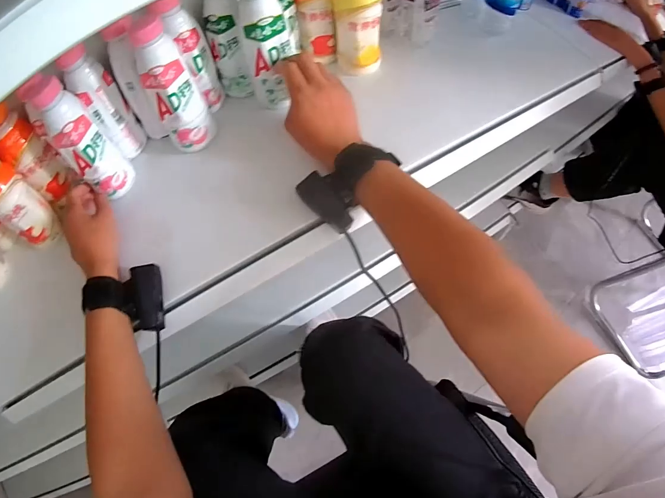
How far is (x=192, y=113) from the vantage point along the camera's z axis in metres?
0.405

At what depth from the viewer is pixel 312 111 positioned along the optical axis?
39.0cm

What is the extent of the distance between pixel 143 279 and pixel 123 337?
66mm

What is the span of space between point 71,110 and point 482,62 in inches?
26.63

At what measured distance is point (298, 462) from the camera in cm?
103.6

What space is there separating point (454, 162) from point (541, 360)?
0.342 meters

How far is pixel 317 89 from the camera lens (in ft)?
1.261

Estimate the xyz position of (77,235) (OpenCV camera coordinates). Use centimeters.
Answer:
(-30.3, -1.3, 36.2)

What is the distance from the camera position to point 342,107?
39.6 centimetres

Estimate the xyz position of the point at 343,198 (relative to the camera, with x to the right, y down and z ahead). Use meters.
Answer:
(0.012, -0.052, 0.380)

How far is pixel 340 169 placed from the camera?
1.220 ft

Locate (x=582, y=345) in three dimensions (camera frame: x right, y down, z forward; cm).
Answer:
(17.7, 7.0, 21.1)

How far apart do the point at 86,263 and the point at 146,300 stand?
0.322 feet

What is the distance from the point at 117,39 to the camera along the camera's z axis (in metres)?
0.330

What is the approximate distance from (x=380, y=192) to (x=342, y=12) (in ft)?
0.895

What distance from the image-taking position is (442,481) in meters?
0.397

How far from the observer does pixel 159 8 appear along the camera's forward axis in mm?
331

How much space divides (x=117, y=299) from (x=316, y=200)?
238mm
